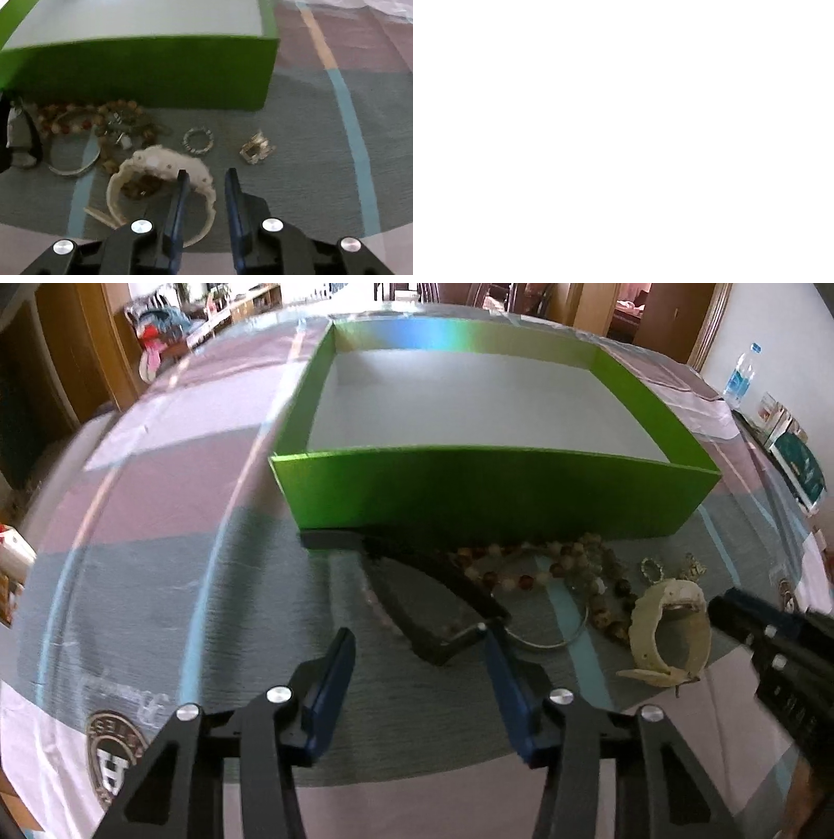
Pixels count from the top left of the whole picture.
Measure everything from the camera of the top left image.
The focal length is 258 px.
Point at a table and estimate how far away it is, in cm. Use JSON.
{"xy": [398, 99], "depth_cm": 20.8}
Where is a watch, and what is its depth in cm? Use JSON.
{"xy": [160, 187], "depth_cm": 16.1}
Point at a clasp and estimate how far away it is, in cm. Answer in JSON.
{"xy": [256, 152], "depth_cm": 17.6}
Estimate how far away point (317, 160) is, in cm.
17.9
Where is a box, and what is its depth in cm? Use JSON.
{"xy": [144, 66], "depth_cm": 16.7}
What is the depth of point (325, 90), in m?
0.216
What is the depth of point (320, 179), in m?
0.170
